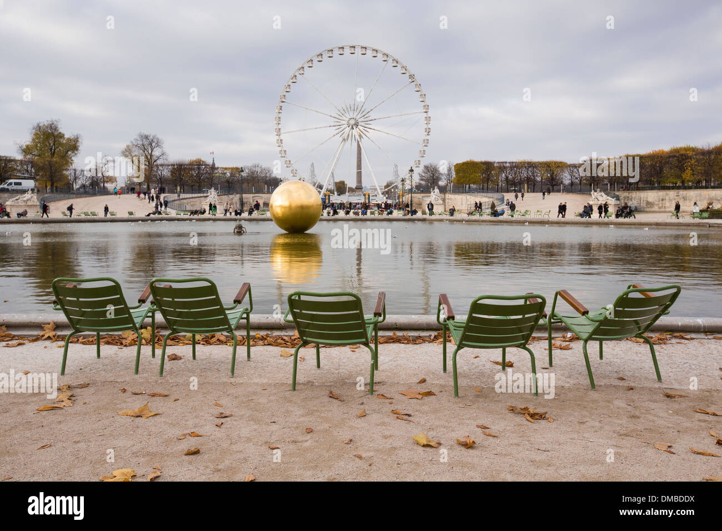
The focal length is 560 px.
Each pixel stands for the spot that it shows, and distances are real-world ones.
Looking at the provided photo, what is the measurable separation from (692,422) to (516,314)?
1.46m

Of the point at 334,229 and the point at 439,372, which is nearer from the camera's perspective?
the point at 439,372

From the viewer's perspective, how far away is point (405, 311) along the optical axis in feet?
28.8

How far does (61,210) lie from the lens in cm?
6278

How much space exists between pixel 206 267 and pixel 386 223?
88.4ft

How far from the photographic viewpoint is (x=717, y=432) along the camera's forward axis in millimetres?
3824

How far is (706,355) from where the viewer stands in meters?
5.87

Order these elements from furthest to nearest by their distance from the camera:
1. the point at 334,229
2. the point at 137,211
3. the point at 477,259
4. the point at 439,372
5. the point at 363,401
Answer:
the point at 137,211, the point at 334,229, the point at 477,259, the point at 439,372, the point at 363,401

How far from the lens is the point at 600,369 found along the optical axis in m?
5.50

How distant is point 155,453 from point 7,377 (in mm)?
2489

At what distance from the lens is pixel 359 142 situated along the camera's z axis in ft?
159

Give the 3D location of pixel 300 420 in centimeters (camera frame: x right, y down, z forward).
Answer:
(-44, 113, 410)

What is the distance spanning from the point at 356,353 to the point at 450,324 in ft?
4.53

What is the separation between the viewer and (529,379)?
5.16 m

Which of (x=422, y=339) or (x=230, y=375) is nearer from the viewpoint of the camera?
(x=230, y=375)

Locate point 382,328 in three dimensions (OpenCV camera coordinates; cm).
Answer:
(27, 79, 699)

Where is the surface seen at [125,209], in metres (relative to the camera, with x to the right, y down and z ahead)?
(-28.29, -6.71, 67.44)

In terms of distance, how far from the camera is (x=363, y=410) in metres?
4.27

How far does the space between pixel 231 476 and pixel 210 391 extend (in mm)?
1706

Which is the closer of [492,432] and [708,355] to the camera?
[492,432]

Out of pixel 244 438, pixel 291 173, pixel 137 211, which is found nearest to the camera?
pixel 244 438

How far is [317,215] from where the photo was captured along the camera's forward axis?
950 inches
